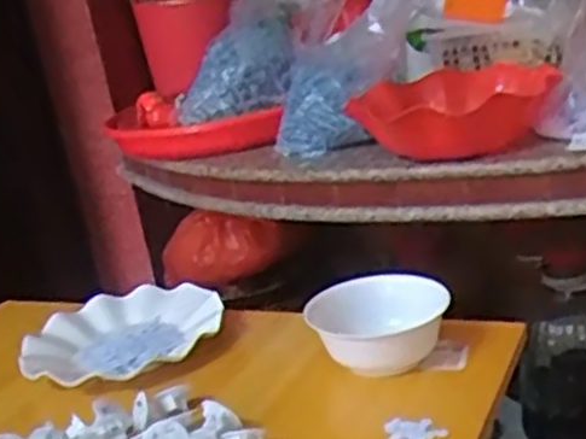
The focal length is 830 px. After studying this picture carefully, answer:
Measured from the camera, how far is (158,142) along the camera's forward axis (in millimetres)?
1082

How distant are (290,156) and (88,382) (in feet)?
1.388

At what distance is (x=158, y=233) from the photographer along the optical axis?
138.8 centimetres

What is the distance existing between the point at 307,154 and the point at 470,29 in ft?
0.816

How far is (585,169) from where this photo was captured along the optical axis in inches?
32.28

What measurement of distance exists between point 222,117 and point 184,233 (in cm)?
27.8

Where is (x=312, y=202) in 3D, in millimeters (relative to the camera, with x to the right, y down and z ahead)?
(22, -20, 954)

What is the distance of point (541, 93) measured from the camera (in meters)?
0.833

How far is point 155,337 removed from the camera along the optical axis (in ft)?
2.594

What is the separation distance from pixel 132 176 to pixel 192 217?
0.177 m

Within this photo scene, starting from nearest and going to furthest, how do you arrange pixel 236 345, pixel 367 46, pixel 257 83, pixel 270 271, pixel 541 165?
pixel 236 345, pixel 541 165, pixel 367 46, pixel 257 83, pixel 270 271

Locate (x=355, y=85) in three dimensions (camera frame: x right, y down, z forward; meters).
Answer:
(0.071, -0.153, 0.946)

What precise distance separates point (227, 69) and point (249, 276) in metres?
0.352

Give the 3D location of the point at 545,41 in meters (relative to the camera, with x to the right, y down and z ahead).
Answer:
(0.300, -0.212, 0.991)

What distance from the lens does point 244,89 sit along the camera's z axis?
1.073 m

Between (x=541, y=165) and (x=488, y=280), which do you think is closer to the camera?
(x=541, y=165)

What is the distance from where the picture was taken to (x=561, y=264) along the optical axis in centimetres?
113.7

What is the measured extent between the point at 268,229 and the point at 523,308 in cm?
43.5

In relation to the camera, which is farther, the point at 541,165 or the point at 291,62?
the point at 291,62

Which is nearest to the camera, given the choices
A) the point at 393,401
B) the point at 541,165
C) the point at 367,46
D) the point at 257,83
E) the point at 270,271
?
the point at 393,401

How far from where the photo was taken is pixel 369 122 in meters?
0.905

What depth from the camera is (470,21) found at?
3.300 ft
